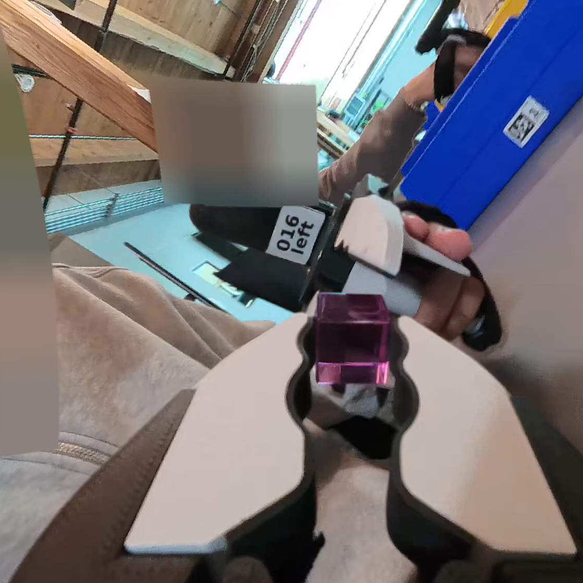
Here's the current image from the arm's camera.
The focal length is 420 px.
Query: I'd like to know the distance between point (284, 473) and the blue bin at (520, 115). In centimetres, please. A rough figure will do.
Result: 51 centimetres
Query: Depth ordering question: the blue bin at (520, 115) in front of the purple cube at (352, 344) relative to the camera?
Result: No
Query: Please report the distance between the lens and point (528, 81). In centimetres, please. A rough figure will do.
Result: 44 centimetres
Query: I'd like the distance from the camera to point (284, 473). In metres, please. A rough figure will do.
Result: 0.07 metres
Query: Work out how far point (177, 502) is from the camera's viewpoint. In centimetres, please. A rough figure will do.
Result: 7 centimetres
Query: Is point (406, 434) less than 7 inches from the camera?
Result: Yes
